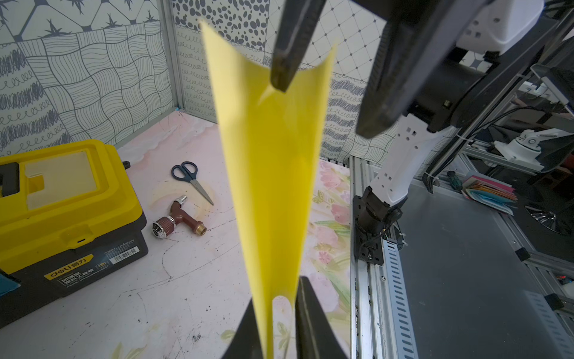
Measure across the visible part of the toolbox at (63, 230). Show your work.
Actual size: about 22.3 cm
Opposite edges: (47, 148), (76, 290)
Size in the image = sqrt((76 - 47)^2 + (290 - 148)^2) = 145 px
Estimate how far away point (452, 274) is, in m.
0.516
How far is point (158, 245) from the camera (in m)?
0.431
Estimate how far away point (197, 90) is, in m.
0.812
